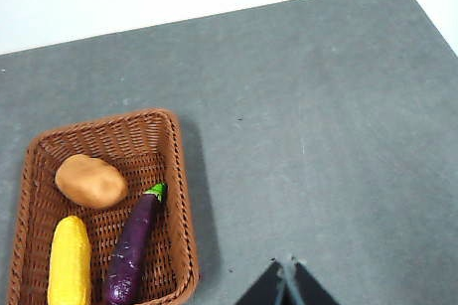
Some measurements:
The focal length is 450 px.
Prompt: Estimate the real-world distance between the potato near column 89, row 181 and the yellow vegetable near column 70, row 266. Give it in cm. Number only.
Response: 10.1

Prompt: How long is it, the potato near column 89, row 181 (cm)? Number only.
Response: 8.4

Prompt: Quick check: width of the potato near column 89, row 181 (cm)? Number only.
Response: 5.9

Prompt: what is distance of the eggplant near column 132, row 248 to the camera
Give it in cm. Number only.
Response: 49.4

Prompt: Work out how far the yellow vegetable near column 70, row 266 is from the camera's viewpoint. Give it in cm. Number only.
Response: 48.2

